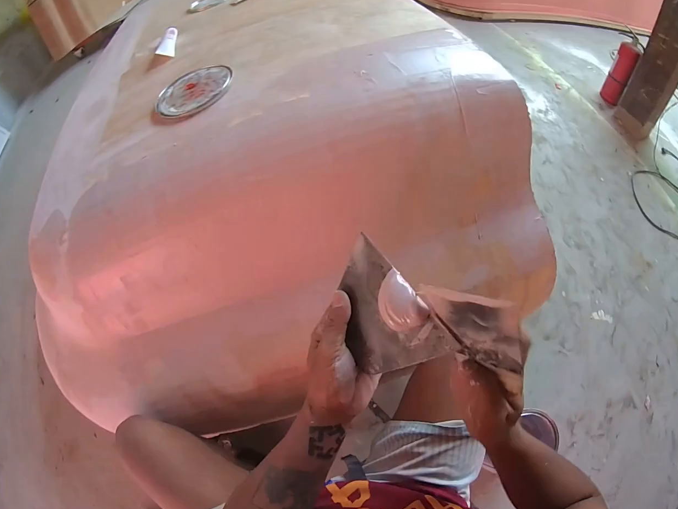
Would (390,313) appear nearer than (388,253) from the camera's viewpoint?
Yes

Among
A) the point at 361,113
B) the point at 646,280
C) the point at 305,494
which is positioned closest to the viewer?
the point at 305,494

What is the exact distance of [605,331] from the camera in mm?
792

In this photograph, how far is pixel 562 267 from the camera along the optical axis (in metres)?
0.902

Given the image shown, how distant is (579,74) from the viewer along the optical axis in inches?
55.10

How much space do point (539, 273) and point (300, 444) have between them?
490 millimetres

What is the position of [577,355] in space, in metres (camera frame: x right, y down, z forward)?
(0.703, 0.305, 0.780)

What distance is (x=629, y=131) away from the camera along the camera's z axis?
1.118 m

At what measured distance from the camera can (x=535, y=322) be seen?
33.36 inches

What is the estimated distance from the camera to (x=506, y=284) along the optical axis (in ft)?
1.722

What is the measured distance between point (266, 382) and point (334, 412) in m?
0.206

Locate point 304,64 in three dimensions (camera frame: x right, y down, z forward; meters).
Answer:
(-0.064, -0.322, 0.507)

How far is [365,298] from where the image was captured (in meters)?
0.329

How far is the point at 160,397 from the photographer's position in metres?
0.466

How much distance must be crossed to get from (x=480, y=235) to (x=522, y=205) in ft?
0.342

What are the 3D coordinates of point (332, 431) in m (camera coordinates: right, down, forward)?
(-0.009, 0.185, 0.318)

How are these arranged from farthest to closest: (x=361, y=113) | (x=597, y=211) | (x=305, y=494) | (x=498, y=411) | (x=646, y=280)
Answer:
(x=597, y=211) > (x=646, y=280) > (x=361, y=113) > (x=305, y=494) > (x=498, y=411)

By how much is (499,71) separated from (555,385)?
823mm

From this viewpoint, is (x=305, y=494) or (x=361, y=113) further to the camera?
(x=361, y=113)

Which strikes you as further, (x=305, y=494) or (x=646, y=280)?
(x=646, y=280)

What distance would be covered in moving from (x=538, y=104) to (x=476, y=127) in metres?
1.231

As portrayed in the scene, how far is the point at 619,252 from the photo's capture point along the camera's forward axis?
905 mm

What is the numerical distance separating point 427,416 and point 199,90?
0.643m
